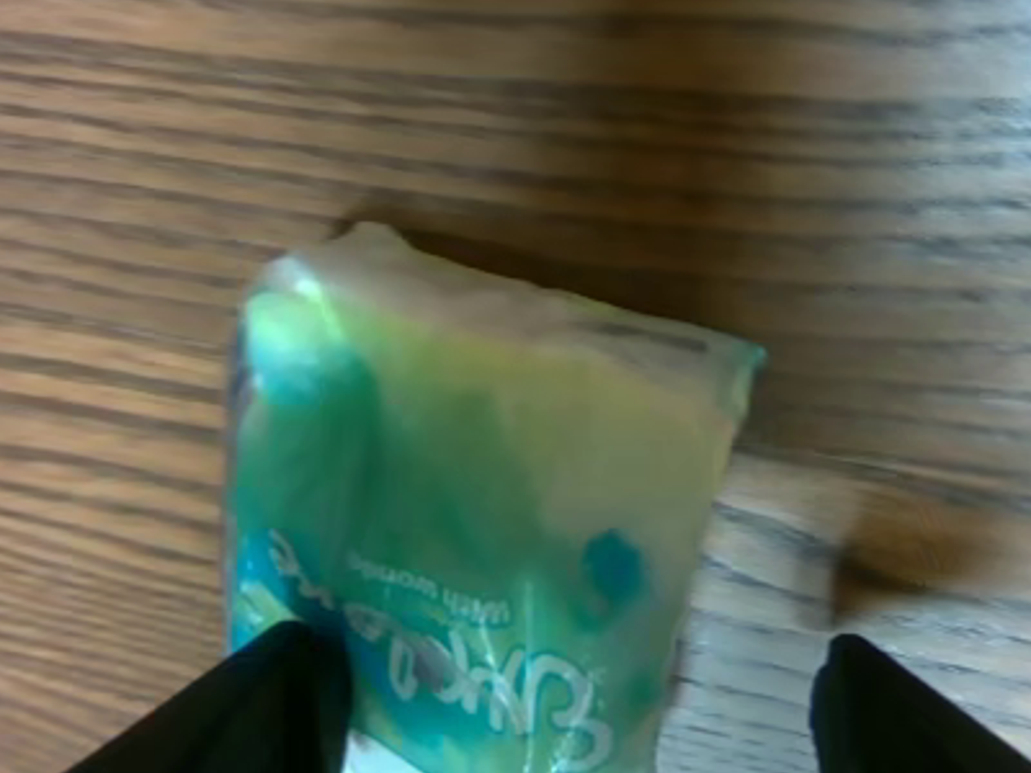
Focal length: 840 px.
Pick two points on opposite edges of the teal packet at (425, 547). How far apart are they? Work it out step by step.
Real size ≈ 5.1 cm
Edge pixels: (229, 499), (682, 610)
Apparent size = √((682 - 229)² + (610 - 499)²) = 466 px
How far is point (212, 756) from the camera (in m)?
0.069
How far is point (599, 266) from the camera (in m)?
0.097
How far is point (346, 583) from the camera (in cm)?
8.7
